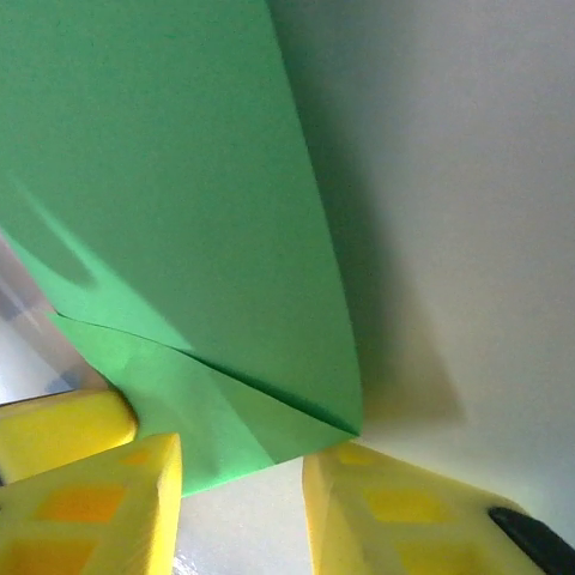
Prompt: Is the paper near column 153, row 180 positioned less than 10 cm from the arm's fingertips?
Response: yes

